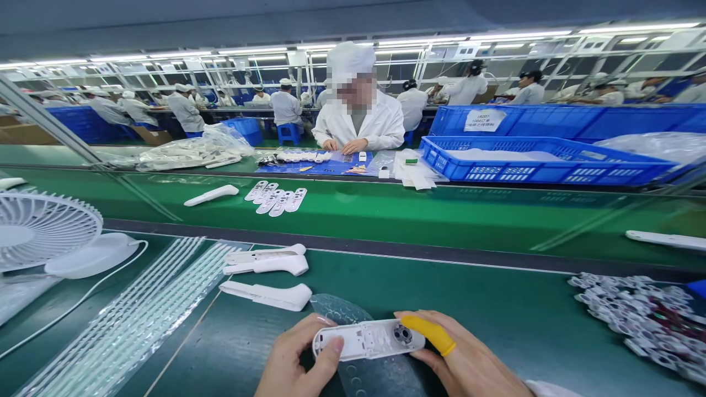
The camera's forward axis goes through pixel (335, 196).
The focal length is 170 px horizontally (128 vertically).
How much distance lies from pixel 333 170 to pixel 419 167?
0.336m

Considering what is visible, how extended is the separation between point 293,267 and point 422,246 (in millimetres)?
256

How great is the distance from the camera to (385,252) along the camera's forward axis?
1.087ft

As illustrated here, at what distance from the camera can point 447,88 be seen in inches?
92.51

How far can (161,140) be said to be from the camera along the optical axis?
3362 millimetres

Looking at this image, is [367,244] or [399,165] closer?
[367,244]

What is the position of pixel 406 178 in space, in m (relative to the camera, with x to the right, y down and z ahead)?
(0.244, -0.082, 0.587)

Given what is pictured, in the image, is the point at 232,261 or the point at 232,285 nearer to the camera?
the point at 232,285

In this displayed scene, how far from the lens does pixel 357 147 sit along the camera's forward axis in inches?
33.30

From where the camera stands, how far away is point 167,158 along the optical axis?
2.234 feet

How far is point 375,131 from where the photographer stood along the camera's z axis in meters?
0.894

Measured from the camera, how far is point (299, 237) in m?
0.377

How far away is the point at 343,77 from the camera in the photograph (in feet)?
2.249

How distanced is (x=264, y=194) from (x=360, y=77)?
0.733 m

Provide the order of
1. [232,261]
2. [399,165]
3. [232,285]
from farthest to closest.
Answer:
1. [399,165]
2. [232,261]
3. [232,285]

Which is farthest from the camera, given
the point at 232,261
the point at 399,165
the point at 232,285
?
the point at 399,165

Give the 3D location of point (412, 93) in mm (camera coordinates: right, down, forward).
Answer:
(1082, -1911, 2382)

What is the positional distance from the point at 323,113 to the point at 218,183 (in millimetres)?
745

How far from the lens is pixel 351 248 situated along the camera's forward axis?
1.119 ft

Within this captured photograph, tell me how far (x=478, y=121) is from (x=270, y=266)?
1899 millimetres

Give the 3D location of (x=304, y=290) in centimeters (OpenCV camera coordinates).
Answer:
(-4.7, 18.9, 25.9)

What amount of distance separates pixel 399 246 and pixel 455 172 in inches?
16.30
